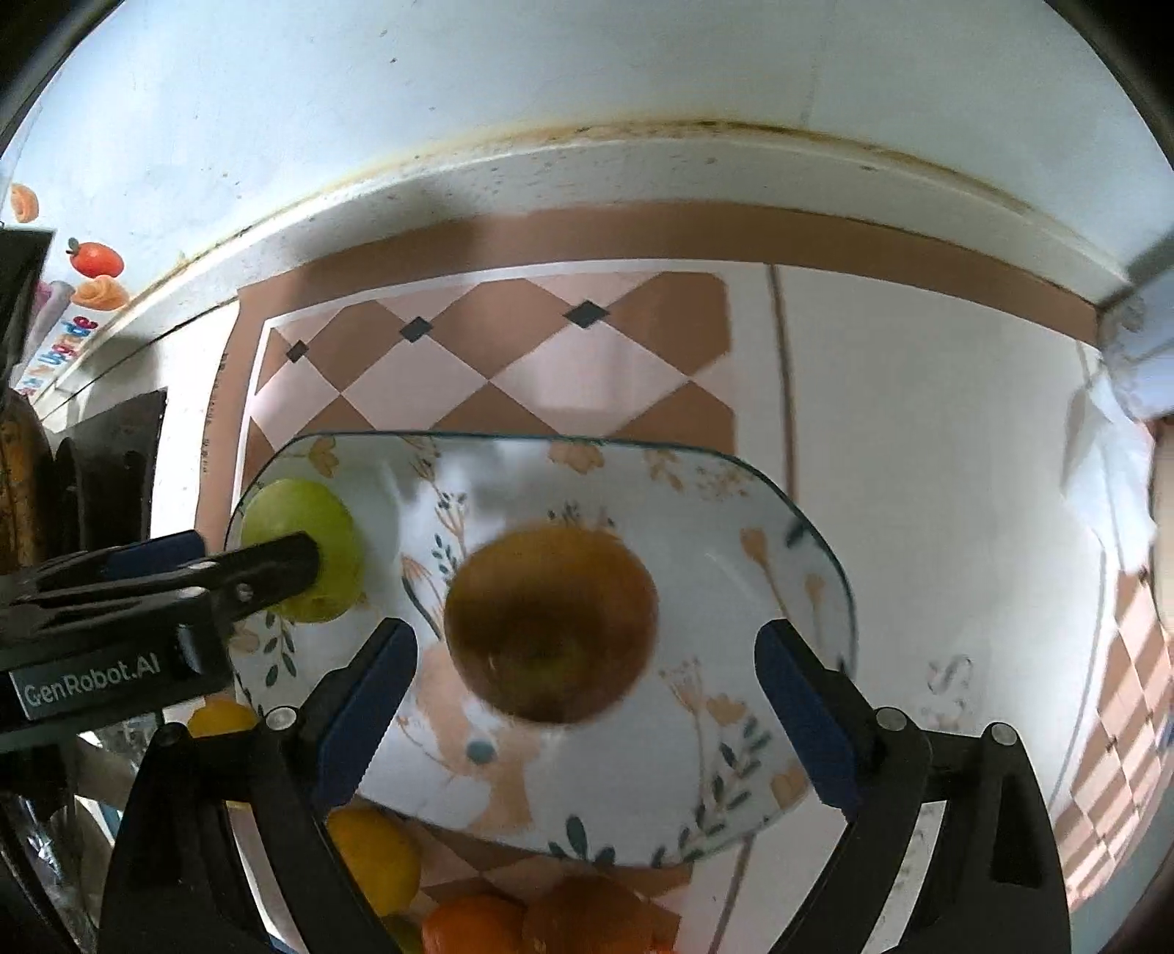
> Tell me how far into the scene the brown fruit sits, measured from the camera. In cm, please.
10.8cm.
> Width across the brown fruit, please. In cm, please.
5.8cm.
